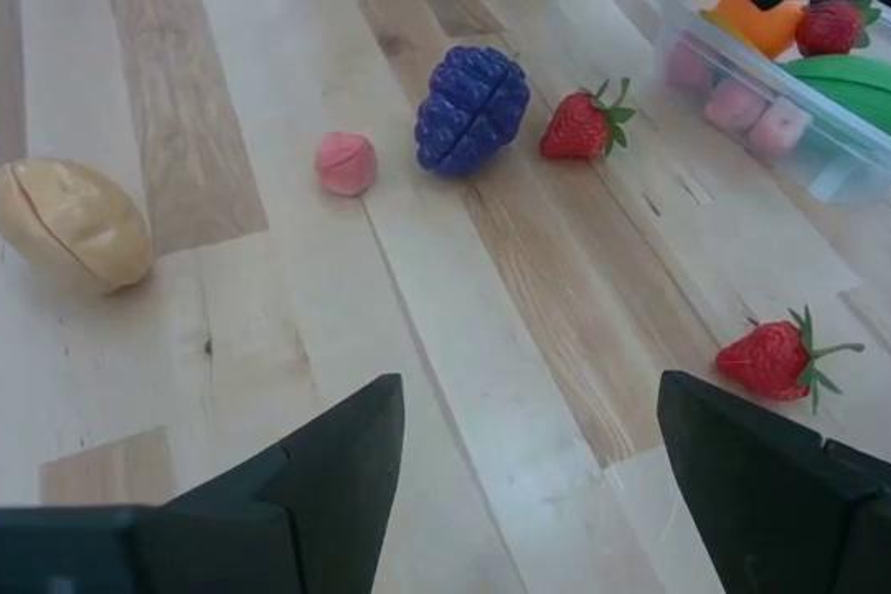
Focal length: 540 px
> Need to know: does aligning with the red strawberry at (x=830, y=32) require a leftward move of the jaws? (yes/no)
No
> How do I reposition the tool tip sideways and up or down so it's aimed at the tan potato at (x=68, y=220)? No need to be exact. Tell me briefly.
About 15 centimeters left and 2 centimeters up.
> Based on the wrist camera, what up or down move of the end effector aligns it with the red strawberry at (x=830, y=32)? No need to be exact. Tell me briefly.
You need 9 centimeters up.
> Project the fingertip-to-red strawberry at (x=830, y=32) vector onto the approach axis: how long is it? No need to be exact. Tell me briefly.
The red strawberry at (x=830, y=32): 23 centimeters.
